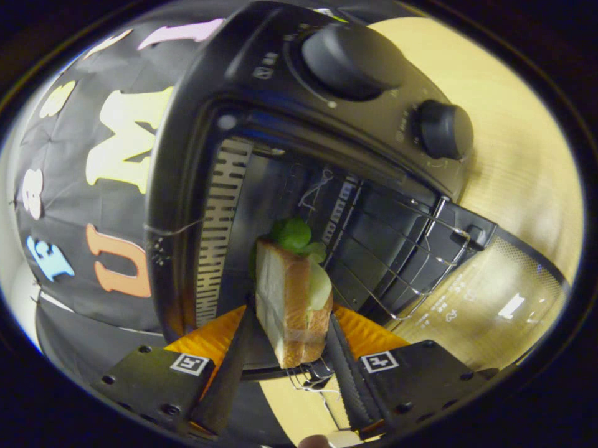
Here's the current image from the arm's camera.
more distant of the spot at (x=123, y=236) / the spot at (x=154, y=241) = spot at (x=123, y=236)
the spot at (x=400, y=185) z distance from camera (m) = 0.092
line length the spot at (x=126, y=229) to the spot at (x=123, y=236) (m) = 0.030
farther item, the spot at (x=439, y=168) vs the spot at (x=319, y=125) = spot at (x=439, y=168)
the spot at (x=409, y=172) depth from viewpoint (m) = 0.085
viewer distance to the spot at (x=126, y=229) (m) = 0.439
